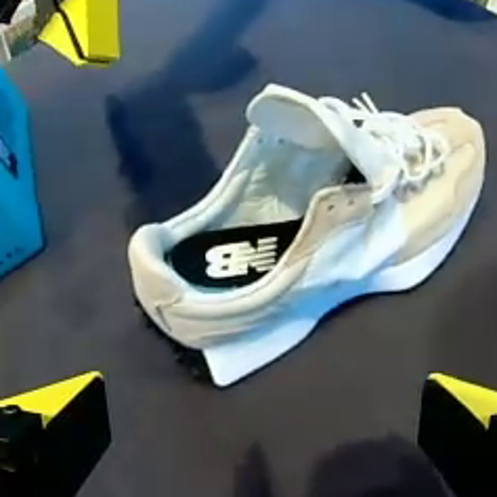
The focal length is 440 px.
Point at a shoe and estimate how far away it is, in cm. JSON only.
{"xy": [315, 223], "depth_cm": 23.9}
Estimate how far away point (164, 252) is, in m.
0.26
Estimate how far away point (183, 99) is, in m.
0.53
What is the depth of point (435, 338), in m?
0.28
